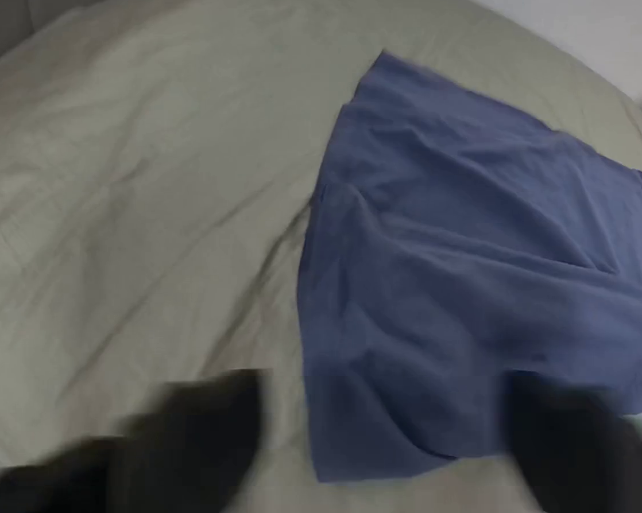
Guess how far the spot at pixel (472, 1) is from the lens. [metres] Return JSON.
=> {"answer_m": 0.691}
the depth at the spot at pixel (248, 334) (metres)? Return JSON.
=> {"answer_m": 0.156}
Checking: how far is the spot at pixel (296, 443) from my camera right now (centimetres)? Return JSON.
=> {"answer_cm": 14.0}
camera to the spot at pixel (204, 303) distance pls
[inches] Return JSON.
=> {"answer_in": 6.3}
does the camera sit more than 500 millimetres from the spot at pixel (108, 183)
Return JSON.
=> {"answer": false}
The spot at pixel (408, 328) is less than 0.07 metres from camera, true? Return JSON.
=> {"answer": false}
